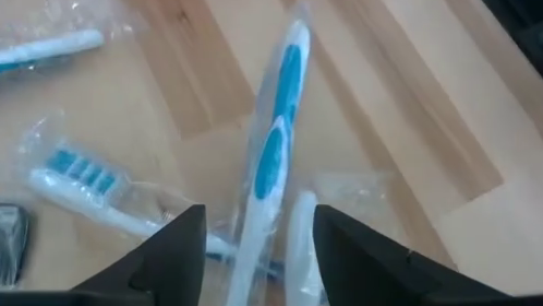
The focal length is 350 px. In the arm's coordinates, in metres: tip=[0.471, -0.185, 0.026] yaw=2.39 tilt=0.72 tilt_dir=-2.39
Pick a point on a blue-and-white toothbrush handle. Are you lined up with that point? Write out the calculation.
Blue-and-white toothbrush handle: at (248, 286)
Where the gripper would land if it went straight down: (259, 228)
Error right in the picture ≈ -0.004 m
Error up in the picture ≈ -0.019 m
Picture right, in the arm's axes = (cos(yaw), sin(yaw)) = (cos(2.39), sin(2.39)) = (-0.731, 0.683)
Picture up, in the arm's axes = (-sin(yaw), cos(yaw)) = (-0.683, -0.731)
Move = error right * picture right + error up * picture up = -0.004 * (-0.731, 0.683) + (-0.019) * (-0.683, -0.731) = (0.016, 0.011) m
New position = tip + move = (0.471, -0.185) + (0.016, 0.011) = (0.487, -0.174) m
Distance to move = sqrt(0.016^2 + 0.011^2) = 0.019 m
Lined up (within 0.02 m)? 0.019 < 0.02, so yes
